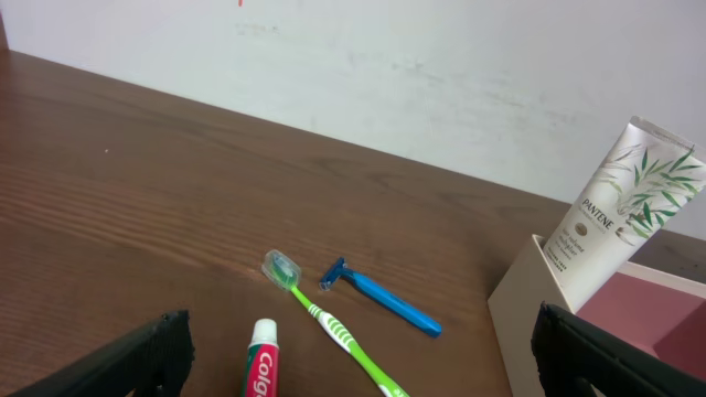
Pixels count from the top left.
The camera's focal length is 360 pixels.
(1) Which side of the frame should the arm head for if it wants to avoid the white tube at <648, 178>: left or right?
Solution: left
(2) Approaching the red toothpaste tube at <263, 349> to sweep it over to the white tube at <648, 178>: come at it from the left or right, in camera terms?
Solution: left
